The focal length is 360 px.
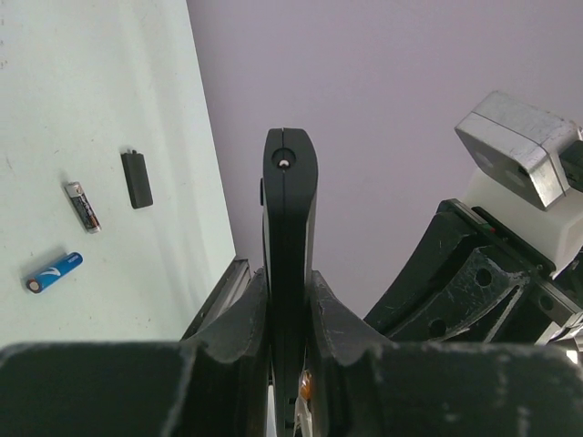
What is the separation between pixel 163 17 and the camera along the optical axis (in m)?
0.523

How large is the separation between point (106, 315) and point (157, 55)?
0.357 meters

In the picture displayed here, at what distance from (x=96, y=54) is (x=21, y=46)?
0.095 meters

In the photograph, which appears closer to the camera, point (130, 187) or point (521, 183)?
point (521, 183)

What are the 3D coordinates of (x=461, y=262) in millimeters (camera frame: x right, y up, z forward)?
(82, -20, 174)

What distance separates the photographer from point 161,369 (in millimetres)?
38

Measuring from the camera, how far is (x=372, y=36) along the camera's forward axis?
0.705m

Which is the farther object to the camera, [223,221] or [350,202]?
[350,202]

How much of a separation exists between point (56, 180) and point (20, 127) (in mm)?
42

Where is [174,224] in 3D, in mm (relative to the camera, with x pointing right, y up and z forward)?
(-155, -4, 459)

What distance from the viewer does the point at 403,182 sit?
0.771 metres

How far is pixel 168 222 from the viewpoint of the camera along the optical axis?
1.455 ft

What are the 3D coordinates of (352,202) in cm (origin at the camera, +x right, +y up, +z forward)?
(12.8, 4.1, 78.5)

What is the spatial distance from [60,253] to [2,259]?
0.047m

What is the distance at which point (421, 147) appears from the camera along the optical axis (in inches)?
29.58

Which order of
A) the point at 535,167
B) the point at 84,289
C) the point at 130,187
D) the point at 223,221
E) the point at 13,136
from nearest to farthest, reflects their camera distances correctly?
the point at 535,167 → the point at 13,136 → the point at 84,289 → the point at 130,187 → the point at 223,221

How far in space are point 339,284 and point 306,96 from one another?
425 mm

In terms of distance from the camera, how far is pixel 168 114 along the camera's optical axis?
1.608 feet

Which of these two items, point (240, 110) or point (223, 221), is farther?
point (240, 110)

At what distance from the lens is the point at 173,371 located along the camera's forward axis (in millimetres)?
38

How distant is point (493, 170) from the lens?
16.3cm

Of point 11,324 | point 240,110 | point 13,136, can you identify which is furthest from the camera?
point 240,110
